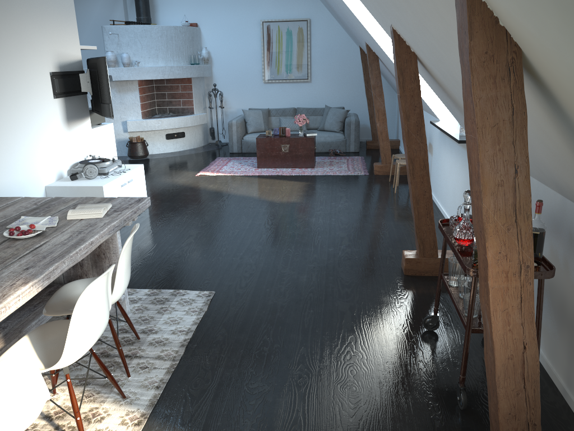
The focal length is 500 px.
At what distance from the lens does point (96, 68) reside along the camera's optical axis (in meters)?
5.26

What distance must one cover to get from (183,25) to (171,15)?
0.58 m

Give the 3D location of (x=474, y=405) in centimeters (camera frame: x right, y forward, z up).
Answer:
(92, 245, -94)

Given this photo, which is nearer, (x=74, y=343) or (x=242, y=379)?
(x=74, y=343)

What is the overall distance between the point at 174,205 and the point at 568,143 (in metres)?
4.90

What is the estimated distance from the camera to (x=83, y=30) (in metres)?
10.0

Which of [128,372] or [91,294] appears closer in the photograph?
[91,294]

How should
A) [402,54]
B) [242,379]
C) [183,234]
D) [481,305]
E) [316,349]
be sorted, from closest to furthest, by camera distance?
[481,305] → [242,379] → [316,349] → [402,54] → [183,234]

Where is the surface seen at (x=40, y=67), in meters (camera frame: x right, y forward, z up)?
(-2.42, 4.87, 1.45)

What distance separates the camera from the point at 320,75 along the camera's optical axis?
32.8ft

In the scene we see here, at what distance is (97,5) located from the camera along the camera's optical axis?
9.85m

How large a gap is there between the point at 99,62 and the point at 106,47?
4260 millimetres

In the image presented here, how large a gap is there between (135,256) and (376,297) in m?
2.20

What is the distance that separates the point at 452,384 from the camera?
262cm

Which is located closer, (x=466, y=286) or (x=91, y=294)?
(x=91, y=294)

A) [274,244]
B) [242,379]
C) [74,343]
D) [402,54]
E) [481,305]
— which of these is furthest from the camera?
[274,244]

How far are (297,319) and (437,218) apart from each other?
258 cm

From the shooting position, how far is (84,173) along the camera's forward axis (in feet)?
16.8

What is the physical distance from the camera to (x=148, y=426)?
2369mm

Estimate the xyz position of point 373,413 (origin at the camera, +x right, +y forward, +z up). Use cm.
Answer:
(42, 241, -96)

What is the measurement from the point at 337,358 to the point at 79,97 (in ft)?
14.3

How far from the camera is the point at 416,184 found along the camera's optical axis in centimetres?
372

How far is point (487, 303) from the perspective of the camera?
67.9 inches
